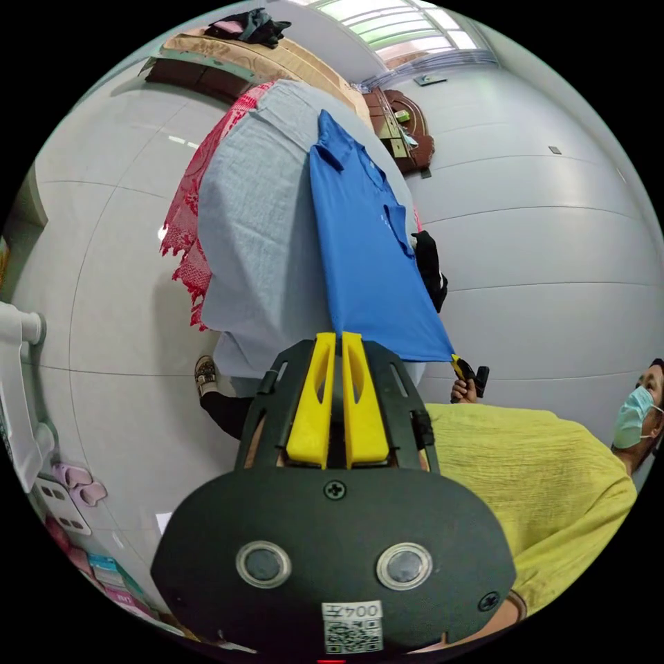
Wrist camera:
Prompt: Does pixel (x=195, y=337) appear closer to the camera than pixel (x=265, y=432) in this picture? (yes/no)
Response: No

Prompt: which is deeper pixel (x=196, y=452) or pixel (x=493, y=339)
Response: Pixel (x=493, y=339)

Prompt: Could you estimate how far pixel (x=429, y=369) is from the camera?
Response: Approximately 120.8 centimetres

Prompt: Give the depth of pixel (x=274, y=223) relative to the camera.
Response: Approximately 26.2 centimetres

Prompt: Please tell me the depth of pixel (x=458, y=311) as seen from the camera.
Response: Approximately 111.6 centimetres

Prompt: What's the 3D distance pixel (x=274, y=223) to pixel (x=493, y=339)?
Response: Approximately 128.9 centimetres

